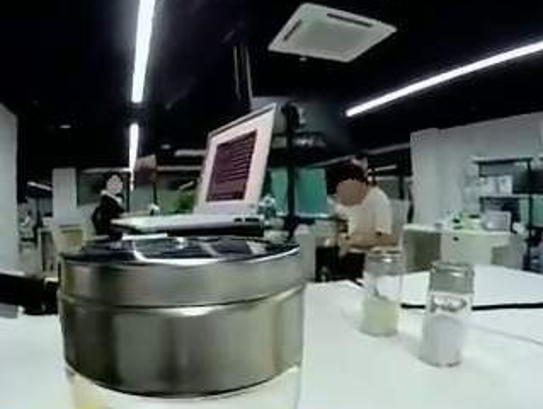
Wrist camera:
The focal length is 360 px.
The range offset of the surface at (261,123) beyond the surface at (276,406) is 0.71 meters.
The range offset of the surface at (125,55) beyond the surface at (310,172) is 1.44 meters.
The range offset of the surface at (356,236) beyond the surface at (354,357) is 1.99 meters.
